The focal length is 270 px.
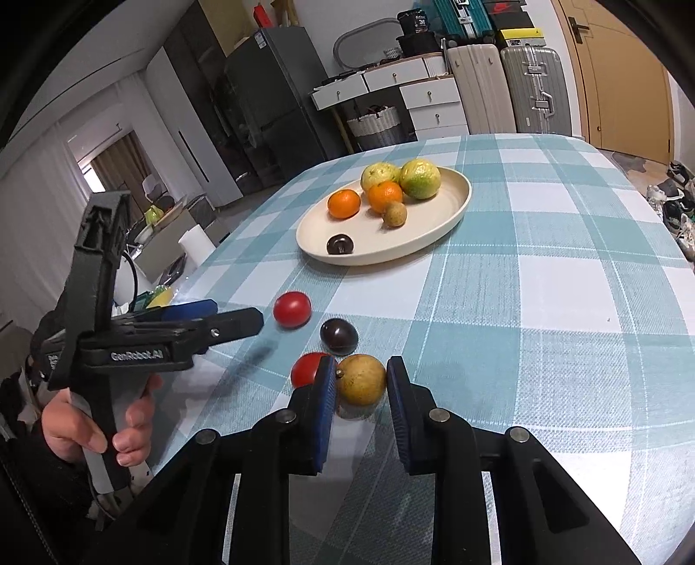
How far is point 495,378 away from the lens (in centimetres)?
13.2

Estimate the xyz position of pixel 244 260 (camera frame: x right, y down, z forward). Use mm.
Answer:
(-171, -60, 368)

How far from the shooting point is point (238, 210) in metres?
2.537

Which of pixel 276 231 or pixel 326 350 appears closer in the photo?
pixel 326 350

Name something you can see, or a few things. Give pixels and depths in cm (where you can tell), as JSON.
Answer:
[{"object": "small brown-yellow fruit", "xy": [361, 380], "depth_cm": 12.3}, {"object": "dark plum", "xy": [339, 335], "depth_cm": 17.1}, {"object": "red tomato", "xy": [308, 370]}]

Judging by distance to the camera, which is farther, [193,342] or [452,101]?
[452,101]

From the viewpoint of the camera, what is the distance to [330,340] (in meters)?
0.172

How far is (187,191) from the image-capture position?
2.621 meters

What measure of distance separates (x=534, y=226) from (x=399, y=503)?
242 millimetres

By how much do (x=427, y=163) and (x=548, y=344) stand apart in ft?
0.739

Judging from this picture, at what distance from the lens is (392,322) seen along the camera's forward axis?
0.619 feet

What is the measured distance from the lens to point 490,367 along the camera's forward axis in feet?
0.452

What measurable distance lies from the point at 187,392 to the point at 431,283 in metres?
0.250

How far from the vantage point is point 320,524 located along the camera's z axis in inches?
4.11

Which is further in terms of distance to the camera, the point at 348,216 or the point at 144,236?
the point at 144,236

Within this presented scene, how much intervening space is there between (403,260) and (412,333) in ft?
0.267

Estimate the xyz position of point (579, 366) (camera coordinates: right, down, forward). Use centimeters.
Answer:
(12.6, 3.8, 11.1)

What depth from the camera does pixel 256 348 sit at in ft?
0.722
